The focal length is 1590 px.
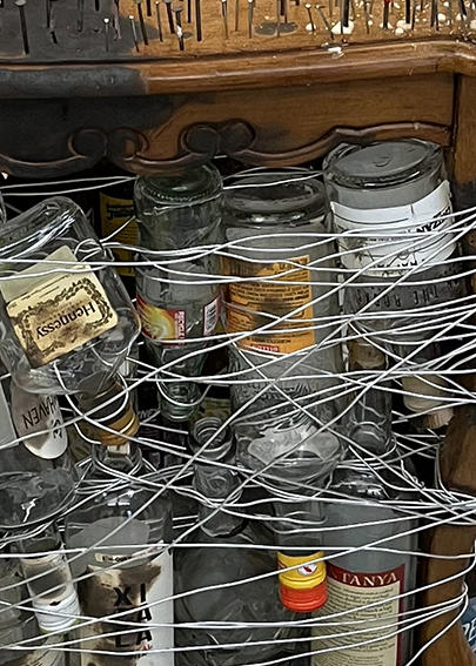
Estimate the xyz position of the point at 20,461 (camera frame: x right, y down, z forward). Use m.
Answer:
(-0.18, 0.11, 1.34)

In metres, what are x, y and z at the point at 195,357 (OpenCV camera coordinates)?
(-0.04, 0.02, 1.34)

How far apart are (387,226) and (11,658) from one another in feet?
1.68

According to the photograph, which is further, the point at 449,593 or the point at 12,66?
the point at 449,593

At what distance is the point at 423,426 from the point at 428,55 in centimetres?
39

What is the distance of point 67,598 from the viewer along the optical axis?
1360 millimetres

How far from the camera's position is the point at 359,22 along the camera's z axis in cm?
120

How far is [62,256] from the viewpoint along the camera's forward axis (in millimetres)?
1225

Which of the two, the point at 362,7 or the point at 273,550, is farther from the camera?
the point at 273,550

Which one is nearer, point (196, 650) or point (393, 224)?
point (393, 224)

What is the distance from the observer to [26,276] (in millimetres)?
1201

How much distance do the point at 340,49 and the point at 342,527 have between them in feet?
1.41

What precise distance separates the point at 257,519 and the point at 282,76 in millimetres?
448

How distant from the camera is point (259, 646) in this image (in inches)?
59.7

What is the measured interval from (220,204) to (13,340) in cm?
20

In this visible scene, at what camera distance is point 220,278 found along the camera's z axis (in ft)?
4.07

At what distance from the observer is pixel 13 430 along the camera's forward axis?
1.31 metres

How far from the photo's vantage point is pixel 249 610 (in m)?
1.52

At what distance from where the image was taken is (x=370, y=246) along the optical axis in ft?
4.05

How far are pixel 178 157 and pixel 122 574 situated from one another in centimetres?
39

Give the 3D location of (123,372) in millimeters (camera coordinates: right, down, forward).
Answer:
(-93, 32, 1300)
